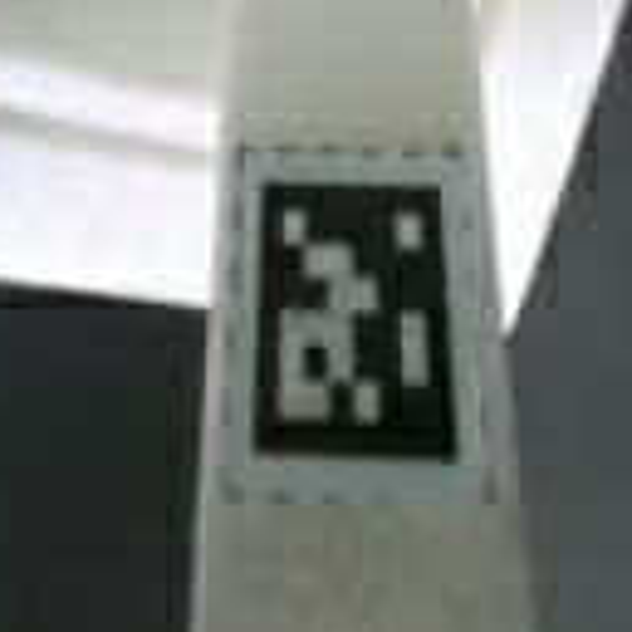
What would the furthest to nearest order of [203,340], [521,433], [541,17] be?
1. [521,433]
2. [203,340]
3. [541,17]

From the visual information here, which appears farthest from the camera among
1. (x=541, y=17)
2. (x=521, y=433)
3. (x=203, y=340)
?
(x=521, y=433)

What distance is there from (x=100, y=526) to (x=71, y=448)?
0.074ft

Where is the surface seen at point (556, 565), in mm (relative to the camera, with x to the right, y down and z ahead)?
(79, 46, 256)

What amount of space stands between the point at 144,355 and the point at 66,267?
5.4 cm

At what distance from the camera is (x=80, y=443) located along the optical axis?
0.697 ft

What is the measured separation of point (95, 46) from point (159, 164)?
0.051ft

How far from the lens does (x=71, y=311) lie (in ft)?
0.628

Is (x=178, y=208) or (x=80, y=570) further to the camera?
(x=80, y=570)

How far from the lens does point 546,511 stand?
24.3cm

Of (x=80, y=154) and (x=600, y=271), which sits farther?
(x=600, y=271)

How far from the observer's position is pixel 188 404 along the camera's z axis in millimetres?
209

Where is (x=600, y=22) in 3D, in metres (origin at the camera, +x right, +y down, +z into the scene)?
(0.047, -0.028, 0.133)

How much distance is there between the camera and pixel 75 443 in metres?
0.212

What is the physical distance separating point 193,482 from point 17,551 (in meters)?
0.057

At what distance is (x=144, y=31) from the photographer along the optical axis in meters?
0.139

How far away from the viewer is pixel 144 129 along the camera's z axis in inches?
5.40

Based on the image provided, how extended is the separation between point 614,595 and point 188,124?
193 millimetres

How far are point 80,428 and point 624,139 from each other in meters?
0.144

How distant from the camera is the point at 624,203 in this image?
0.625ft

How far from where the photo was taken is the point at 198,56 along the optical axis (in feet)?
0.457

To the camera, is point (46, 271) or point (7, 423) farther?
point (7, 423)

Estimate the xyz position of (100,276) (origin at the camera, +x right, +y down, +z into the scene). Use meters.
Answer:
(-0.042, -0.004, 0.149)
